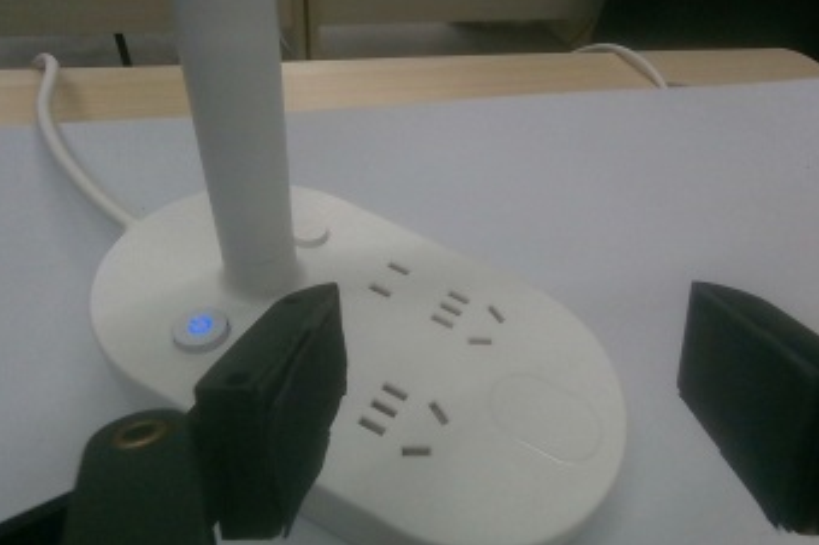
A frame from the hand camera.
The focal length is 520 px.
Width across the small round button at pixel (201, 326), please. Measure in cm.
The small round button at pixel (201, 326) is approximately 1.6 cm in width.
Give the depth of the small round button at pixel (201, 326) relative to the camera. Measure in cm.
The camera sees the small round button at pixel (201, 326) at a depth of 15.4 cm.
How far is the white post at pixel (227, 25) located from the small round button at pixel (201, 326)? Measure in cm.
The small round button at pixel (201, 326) lies at a distance from the white post at pixel (227, 25) of about 8.5 cm.
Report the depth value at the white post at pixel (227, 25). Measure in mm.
The estimated depth of the white post at pixel (227, 25) from the camera is 109 mm.
